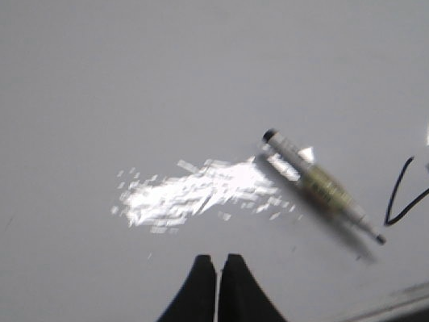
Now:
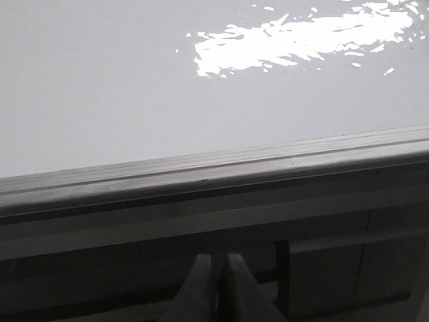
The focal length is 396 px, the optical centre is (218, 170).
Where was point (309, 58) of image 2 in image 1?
hidden
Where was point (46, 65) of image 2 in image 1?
out of view
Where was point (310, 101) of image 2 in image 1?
hidden
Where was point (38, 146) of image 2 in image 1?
out of view
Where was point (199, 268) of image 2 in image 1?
on the gripper
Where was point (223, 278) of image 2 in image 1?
on the gripper
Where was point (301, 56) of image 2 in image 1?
hidden
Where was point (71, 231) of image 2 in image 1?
out of view
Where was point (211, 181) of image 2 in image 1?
out of view
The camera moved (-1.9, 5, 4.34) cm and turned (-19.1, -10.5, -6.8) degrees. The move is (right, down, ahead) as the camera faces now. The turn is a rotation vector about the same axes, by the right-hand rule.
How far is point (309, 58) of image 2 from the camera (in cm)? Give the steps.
In image 1: hidden, so can't triangulate
Estimated depth ≈ 25.8 cm
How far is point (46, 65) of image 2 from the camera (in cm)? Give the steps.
In image 1: out of view, so can't triangulate
Estimated depth ≈ 25.1 cm
